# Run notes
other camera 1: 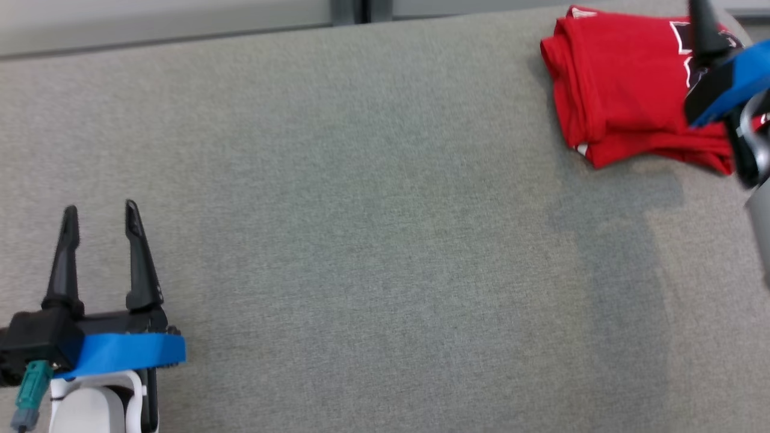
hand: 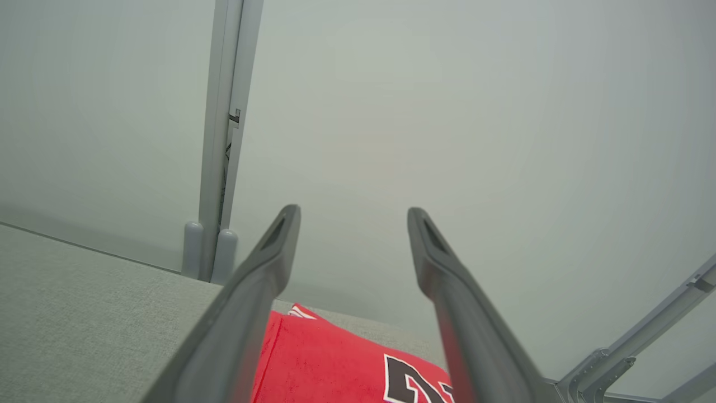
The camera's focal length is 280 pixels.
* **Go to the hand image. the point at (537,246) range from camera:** 24.2 in
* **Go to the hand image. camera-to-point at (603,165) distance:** 20.6 in
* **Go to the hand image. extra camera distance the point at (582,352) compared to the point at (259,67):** 13.6 in
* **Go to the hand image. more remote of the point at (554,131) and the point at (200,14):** The point at (554,131)
